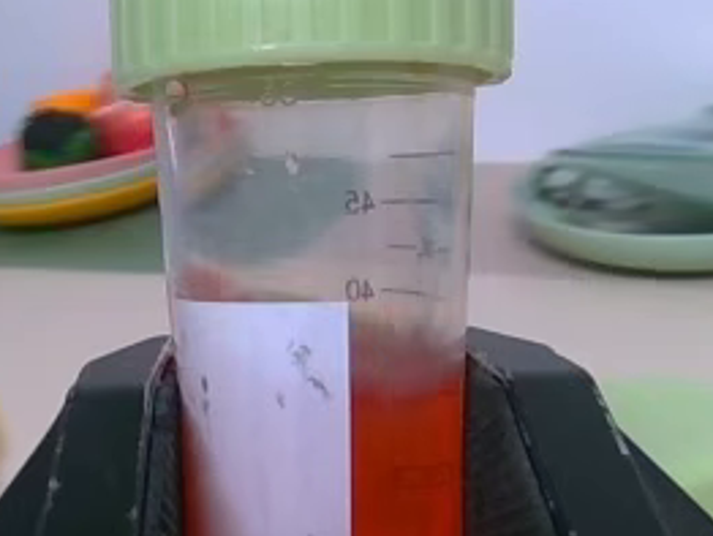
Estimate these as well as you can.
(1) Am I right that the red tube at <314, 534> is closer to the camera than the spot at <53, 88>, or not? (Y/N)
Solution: Y
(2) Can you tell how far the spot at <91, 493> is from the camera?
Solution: 70 millimeters
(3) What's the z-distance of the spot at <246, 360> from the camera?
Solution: 81 millimeters
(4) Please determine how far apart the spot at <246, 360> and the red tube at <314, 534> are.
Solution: 14 millimeters
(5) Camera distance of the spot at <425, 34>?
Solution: 78 millimeters
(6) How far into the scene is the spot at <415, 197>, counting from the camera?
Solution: 83 millimeters
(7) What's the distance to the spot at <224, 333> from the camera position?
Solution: 82 millimeters
